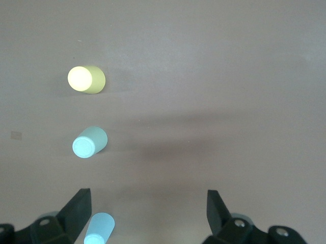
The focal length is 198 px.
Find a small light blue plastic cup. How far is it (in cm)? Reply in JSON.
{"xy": [99, 229], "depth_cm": 55.2}
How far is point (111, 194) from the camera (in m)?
0.597
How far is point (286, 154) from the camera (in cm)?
58.2
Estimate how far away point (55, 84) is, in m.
0.535
